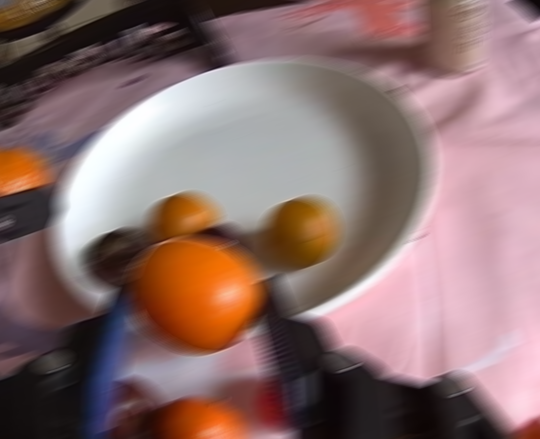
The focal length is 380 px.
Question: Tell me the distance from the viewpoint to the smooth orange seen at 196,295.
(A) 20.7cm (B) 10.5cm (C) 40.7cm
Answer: (B)

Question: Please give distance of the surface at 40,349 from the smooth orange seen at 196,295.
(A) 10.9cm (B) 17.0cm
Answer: (B)

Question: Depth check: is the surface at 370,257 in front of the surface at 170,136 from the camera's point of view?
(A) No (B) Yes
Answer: (B)

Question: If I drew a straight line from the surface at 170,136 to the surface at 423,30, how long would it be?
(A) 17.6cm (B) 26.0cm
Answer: (B)

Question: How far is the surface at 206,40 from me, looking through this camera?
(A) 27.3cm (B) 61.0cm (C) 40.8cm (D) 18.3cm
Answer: (C)

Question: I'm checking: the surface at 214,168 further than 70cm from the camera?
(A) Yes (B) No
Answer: (B)

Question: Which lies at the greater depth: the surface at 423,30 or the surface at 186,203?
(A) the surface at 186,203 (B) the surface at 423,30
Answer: (B)

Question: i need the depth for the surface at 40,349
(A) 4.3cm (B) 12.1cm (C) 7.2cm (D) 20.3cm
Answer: (D)

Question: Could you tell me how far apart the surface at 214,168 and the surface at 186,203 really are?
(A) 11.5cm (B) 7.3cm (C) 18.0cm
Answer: (B)

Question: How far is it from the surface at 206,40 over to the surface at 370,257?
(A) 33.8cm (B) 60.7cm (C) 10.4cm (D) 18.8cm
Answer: (A)

